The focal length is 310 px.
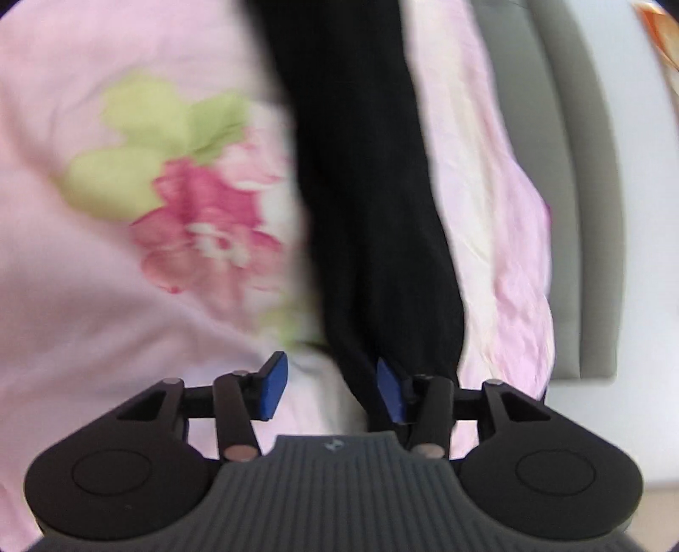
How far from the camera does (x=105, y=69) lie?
0.288 feet

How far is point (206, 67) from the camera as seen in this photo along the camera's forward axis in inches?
5.04

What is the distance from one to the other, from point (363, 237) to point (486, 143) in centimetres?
55.2

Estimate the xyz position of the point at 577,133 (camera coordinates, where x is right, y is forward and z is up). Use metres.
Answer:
(0.901, 0.829, 0.558)

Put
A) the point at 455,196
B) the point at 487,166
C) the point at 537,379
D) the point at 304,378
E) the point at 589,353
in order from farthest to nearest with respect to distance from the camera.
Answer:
1. the point at 589,353
2. the point at 537,379
3. the point at 487,166
4. the point at 455,196
5. the point at 304,378

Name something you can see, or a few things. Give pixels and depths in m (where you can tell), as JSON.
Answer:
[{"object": "headboard", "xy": [565, 178], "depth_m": 0.891}, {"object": "deep pink flower", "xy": [203, 225]}]

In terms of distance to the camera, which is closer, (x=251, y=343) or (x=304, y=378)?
(x=251, y=343)

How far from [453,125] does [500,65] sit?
81.0 centimetres

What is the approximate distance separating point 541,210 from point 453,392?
88.3 cm

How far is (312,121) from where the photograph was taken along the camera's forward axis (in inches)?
6.22

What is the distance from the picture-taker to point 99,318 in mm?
102

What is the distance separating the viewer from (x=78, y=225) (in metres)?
0.093

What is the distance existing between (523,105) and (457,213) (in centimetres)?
86.2

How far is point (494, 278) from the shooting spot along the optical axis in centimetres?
62.6

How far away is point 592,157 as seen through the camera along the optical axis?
0.830 m

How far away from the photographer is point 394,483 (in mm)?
47

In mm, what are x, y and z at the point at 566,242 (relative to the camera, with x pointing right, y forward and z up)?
(850, 940, 150)

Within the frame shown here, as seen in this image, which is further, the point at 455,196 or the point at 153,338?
the point at 455,196
